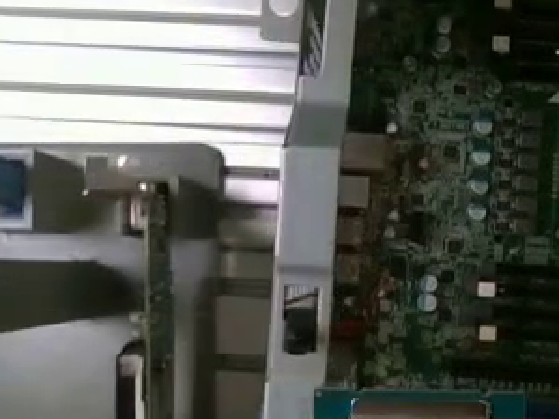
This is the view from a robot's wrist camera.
> Camera-to-green circuit board at (x=453, y=133) range? No need to be exact.
359 millimeters.
